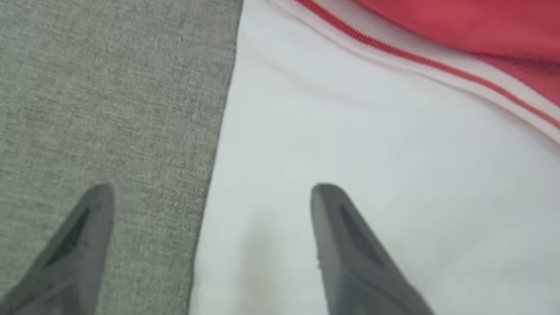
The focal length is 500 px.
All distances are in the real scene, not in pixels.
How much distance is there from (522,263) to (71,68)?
0.147 m

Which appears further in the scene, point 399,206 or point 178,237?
point 399,206

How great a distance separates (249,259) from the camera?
13.2 cm

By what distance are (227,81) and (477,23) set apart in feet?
0.297

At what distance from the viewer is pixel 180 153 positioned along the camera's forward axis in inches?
5.50

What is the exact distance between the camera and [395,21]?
178 mm

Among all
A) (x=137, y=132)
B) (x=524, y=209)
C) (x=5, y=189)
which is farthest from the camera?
(x=524, y=209)

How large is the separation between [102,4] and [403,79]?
0.105 metres

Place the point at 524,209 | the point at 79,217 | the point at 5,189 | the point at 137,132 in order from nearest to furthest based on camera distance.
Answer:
1. the point at 79,217
2. the point at 5,189
3. the point at 137,132
4. the point at 524,209

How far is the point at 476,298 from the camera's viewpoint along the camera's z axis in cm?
14.7

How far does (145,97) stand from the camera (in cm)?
14.5

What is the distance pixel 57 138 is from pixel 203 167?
0.042m

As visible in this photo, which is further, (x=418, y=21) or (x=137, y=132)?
(x=418, y=21)

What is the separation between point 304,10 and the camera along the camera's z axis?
182 millimetres

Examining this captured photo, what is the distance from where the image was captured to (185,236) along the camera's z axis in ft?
0.423

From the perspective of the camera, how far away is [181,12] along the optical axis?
16.8cm

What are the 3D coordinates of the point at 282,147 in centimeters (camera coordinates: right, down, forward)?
(0.0, -0.3, 15.1)

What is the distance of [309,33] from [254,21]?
0.020 m

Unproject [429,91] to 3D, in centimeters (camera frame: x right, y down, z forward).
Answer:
(5.0, -2.2, 17.8)

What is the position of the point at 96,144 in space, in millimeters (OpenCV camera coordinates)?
(-51, -4, 132)

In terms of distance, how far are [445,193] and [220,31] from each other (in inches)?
3.54

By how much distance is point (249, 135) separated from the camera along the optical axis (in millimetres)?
150

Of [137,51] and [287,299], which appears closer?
[287,299]
